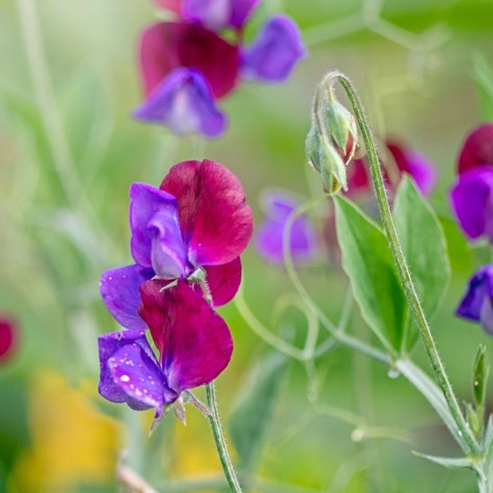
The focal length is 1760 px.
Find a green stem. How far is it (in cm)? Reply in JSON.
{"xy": [398, 251], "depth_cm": 46.0}
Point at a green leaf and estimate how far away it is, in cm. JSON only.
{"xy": [421, 246], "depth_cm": 53.9}
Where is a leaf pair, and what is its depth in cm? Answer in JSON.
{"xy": [383, 270], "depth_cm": 53.2}
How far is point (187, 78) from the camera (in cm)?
60.6
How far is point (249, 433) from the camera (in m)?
0.657
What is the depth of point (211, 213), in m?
0.475
